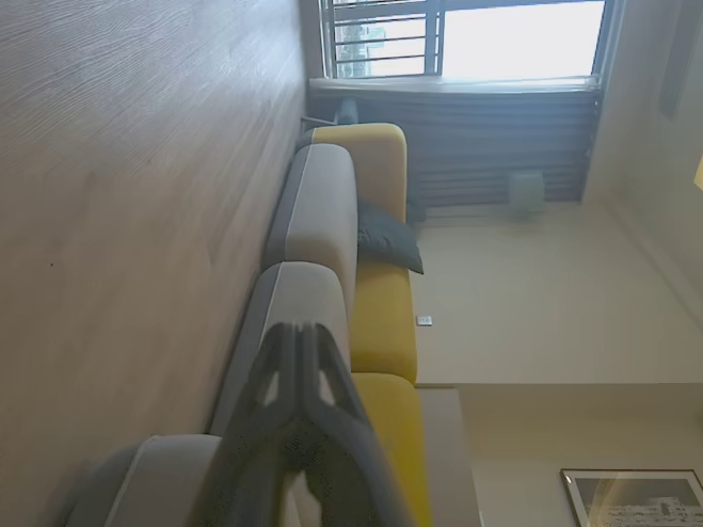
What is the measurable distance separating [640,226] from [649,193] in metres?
0.233

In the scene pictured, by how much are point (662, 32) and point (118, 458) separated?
12.923ft

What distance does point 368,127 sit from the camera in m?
3.101

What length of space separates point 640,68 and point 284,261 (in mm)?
2895

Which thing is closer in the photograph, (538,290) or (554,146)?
(538,290)

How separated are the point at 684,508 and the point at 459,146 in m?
2.551

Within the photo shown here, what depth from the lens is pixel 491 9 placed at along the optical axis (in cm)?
376.6

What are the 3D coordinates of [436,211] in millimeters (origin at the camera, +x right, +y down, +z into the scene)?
(642, -397, 4082)

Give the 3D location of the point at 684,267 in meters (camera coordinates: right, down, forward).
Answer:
(2.029, 0.024, 3.318)

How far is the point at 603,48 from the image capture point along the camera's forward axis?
364.8cm

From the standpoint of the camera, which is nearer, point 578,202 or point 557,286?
point 557,286

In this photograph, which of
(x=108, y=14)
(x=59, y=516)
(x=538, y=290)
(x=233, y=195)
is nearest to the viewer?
(x=59, y=516)

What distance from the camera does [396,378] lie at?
2.265m

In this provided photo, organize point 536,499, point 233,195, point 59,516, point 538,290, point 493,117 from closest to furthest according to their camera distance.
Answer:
1. point 59,516
2. point 233,195
3. point 536,499
4. point 538,290
5. point 493,117

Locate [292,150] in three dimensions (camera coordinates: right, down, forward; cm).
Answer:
(-34.8, -65.2, 301.7)

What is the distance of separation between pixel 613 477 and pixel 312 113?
9.404ft

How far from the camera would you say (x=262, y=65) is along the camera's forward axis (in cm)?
230.1

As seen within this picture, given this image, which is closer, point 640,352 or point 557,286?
point 640,352

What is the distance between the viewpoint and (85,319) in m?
0.845

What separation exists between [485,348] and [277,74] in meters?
1.812

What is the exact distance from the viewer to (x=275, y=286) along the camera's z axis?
1.871m

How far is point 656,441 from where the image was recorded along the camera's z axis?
2793mm

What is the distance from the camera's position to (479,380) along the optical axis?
267.7 centimetres
